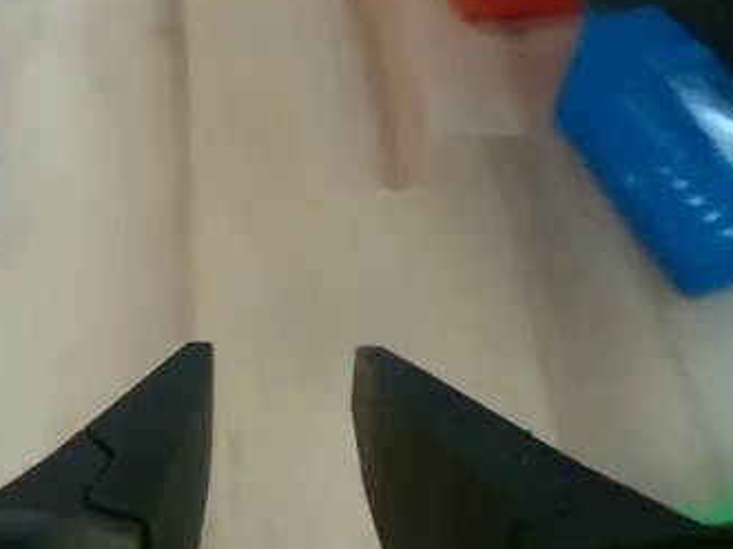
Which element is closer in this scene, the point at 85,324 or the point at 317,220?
the point at 85,324

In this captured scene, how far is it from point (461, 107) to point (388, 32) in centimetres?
4.6

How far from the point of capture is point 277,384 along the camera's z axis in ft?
0.73

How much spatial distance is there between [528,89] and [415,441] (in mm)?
253

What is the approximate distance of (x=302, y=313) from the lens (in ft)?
0.77

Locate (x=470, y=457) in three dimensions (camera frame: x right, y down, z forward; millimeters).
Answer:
(10, 18, 74)

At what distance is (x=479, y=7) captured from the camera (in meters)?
0.32

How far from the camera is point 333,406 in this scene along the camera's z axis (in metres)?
0.22

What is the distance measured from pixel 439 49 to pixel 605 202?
90 mm

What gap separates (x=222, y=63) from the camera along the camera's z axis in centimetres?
27.6

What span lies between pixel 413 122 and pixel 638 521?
23.5cm

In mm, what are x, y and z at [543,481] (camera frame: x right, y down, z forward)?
(16, 19, 70)

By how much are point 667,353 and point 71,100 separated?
0.23m

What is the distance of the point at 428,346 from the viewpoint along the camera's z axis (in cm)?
24.3

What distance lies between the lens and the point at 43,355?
0.20 m

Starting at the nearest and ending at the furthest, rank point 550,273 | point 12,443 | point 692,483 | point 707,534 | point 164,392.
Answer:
point 707,534 < point 164,392 < point 12,443 < point 692,483 < point 550,273

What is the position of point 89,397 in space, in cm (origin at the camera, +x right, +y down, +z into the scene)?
(-8.2, 3.7, 20.4)

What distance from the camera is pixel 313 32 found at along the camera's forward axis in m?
0.30

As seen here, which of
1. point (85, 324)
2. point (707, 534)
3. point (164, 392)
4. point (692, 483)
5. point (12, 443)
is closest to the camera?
point (707, 534)

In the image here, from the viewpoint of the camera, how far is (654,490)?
0.24m

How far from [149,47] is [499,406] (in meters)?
0.18

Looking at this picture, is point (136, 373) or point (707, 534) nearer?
point (707, 534)

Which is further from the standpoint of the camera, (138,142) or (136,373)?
(138,142)
